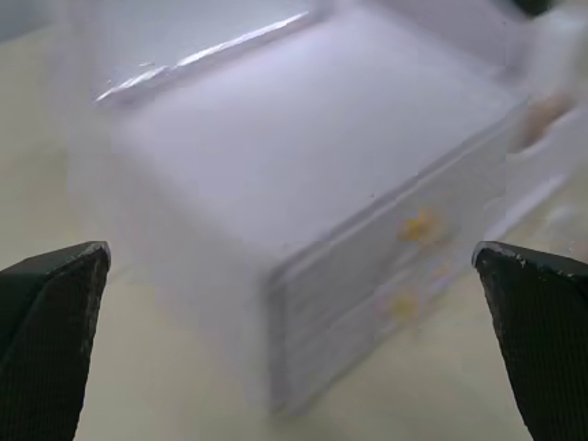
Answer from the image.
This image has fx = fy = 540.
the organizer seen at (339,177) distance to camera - 22.0 centimeters
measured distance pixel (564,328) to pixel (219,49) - 23.8 centimeters
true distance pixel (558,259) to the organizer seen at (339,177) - 13.6 centimeters
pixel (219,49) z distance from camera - 27.9 centimeters
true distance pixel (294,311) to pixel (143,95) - 13.3 centimeters
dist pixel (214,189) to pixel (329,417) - 12.8 centimeters
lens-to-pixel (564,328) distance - 7.9 centimeters
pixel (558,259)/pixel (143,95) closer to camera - pixel (558,259)
